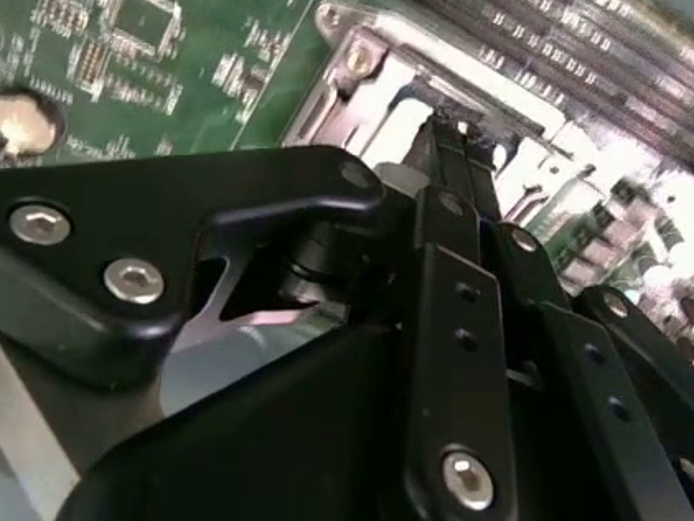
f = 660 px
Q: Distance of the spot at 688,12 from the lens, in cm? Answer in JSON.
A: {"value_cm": 16.9}
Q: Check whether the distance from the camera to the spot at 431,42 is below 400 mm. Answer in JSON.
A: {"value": true}
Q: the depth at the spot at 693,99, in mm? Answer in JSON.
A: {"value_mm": 184}
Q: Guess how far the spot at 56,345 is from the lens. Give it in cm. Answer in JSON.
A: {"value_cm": 7.2}
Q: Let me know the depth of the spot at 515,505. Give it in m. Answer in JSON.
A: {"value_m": 0.064}
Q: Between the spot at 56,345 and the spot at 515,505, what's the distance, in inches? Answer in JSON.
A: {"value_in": 2.0}
